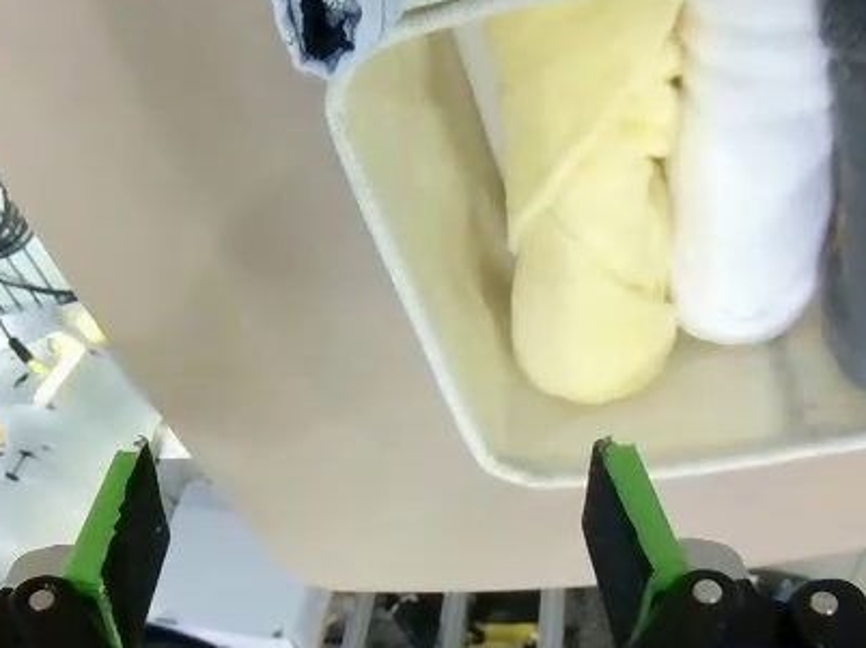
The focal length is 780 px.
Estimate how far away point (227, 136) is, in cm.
42.8
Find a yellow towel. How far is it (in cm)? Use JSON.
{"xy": [591, 203], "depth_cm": 30.9}
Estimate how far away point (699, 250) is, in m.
0.322
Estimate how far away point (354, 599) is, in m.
2.163
